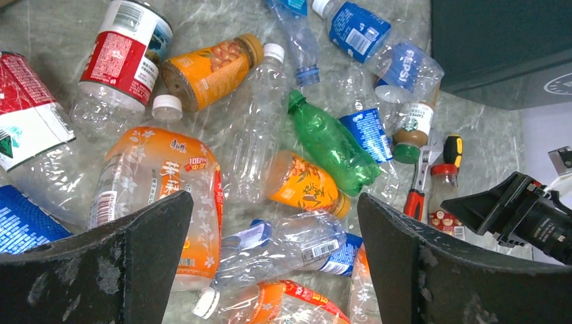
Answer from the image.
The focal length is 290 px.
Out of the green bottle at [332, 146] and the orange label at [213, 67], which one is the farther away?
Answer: The green bottle.
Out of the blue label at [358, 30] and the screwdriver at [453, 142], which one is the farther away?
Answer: The screwdriver.
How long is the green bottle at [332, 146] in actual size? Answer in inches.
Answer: ~5.9 in.
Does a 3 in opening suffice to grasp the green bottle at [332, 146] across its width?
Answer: Yes.
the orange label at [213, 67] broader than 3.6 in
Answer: No.
